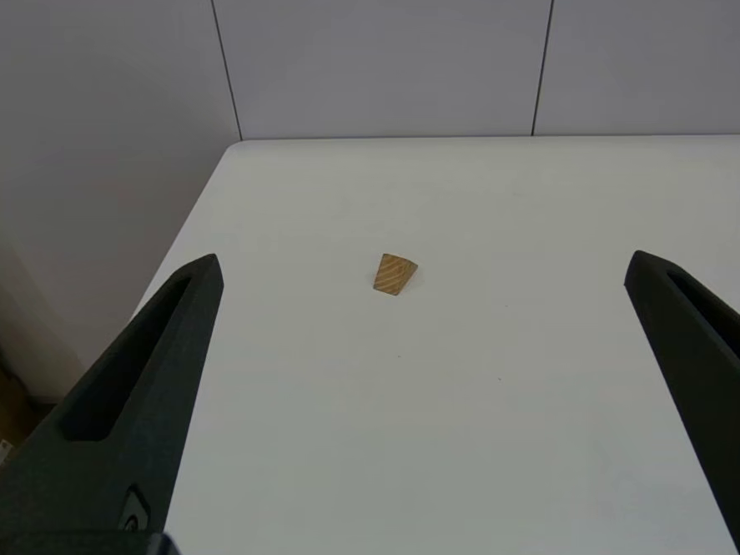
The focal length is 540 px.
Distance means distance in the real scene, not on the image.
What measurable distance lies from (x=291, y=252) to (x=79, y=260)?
1.792ft

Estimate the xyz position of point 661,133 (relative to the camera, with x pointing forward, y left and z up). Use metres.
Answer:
(0.716, -0.397, 0.195)

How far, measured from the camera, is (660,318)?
0.360 feet

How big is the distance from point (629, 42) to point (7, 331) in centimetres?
122.6

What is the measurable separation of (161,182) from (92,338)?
1.344 feet

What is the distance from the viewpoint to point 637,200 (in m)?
0.593

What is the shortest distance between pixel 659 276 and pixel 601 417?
0.301 m

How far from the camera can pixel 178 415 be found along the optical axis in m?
0.090

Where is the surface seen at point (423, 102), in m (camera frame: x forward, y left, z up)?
(0.709, -0.071, 0.229)

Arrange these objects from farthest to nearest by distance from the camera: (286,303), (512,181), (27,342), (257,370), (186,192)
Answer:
1. (27,342)
2. (186,192)
3. (512,181)
4. (286,303)
5. (257,370)

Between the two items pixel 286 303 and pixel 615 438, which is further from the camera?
pixel 286 303

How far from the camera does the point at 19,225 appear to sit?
0.873 metres

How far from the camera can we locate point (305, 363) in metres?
0.429

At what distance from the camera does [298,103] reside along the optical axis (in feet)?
2.358

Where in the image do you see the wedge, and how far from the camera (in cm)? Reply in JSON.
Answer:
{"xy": [395, 273], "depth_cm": 49.0}

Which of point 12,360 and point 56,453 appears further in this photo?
point 12,360

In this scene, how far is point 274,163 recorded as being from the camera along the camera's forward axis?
0.696 metres

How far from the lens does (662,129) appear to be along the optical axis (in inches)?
28.03
